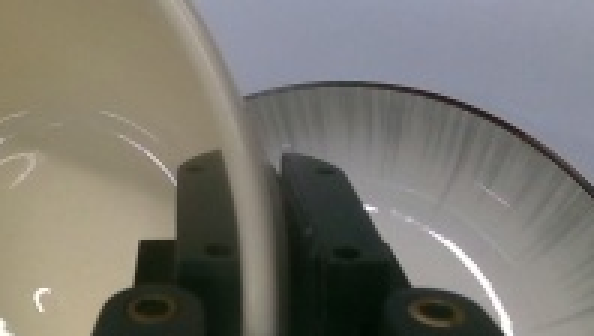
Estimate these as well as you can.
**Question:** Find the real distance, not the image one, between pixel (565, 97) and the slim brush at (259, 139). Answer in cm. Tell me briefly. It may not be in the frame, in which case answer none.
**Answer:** none

**Question:** Please tell me the depth of the plate at (508, 214) as seen from the camera. Answer in cm. Tell me briefly. It may not be in the frame, in which case answer none.
**Answer:** Its depth is about 20.5 cm.

